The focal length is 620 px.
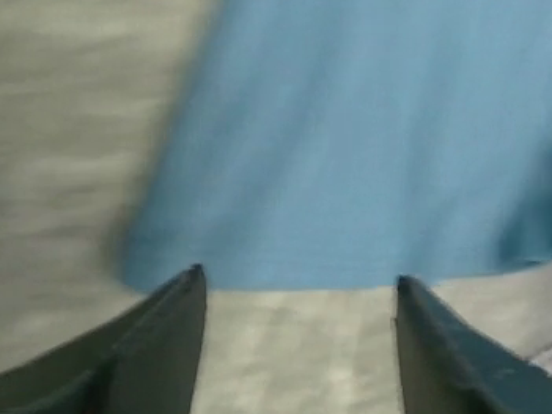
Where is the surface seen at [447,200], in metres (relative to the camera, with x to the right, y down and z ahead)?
(0.102, -0.004, 0.361)

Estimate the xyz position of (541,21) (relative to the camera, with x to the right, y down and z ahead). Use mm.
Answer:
(169, -118, 379)

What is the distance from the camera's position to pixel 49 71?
0.17 metres

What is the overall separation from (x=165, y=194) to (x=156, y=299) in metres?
0.09

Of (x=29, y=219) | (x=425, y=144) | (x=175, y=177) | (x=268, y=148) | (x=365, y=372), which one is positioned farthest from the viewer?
(x=365, y=372)

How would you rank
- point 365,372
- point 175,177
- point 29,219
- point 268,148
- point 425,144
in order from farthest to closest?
point 365,372, point 425,144, point 268,148, point 175,177, point 29,219

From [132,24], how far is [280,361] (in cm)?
16.9

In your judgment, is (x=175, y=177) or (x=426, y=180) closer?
(x=175, y=177)

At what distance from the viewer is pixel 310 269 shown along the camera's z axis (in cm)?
28.4

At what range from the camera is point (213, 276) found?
24.0 centimetres

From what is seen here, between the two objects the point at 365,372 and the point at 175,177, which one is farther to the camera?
the point at 365,372

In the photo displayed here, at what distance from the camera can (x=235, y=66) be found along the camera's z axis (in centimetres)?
21.6

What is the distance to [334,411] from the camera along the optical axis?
340 millimetres

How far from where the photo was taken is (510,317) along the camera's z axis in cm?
50.4

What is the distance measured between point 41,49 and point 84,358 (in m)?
0.10

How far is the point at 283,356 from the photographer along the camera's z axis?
29.0 centimetres

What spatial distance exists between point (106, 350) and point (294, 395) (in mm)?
225

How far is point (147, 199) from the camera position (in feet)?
0.68

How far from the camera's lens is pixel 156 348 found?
0.359ft

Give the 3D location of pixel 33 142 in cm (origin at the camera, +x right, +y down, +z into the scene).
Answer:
(-6.6, -1.8, 17.5)

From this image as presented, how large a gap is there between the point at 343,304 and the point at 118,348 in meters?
0.23

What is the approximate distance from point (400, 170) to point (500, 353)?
8.82 inches

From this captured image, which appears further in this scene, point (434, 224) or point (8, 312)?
point (434, 224)
